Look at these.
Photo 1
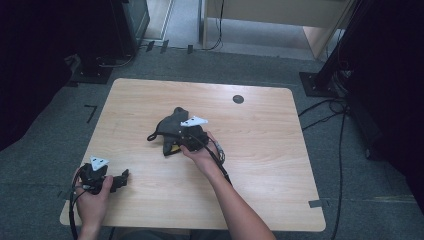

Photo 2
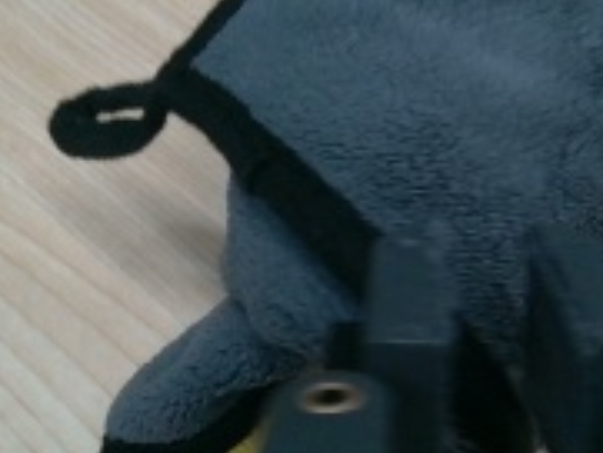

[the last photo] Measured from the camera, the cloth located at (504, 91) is 136 mm away.
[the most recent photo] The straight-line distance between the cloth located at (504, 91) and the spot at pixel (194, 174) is 106 mm.
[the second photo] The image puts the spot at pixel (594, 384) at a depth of 71 mm.
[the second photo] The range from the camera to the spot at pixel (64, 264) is 207 mm.
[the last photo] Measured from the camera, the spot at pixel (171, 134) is 227 mm away.
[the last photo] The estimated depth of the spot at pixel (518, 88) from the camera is 136 mm.
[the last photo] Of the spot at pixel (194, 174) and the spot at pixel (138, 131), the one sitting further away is the spot at pixel (194, 174).
